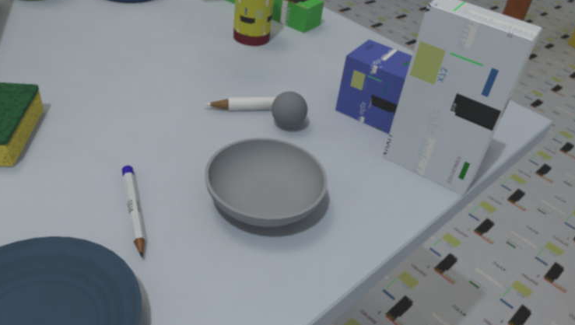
How far apart, point to point, are the ball at <289, 109> and the marker at <243, 103> (cm)?
approx. 6 cm
Estimate depth: pixel <293, 99>. (in cm)
approx. 54 cm
Which of the two, the marker at <243, 103> or the sponge at <1, 120>, is further from the camera?
the marker
what's the real distance pixel <351, 64> to the box at <457, 90>
(in cm)
approx. 14 cm
what is distance of the ball at <289, 109> to the camera
(in cm)
approx. 53 cm
What's the camera's distance to the box at <457, 90> (cm)?
approx. 45 cm
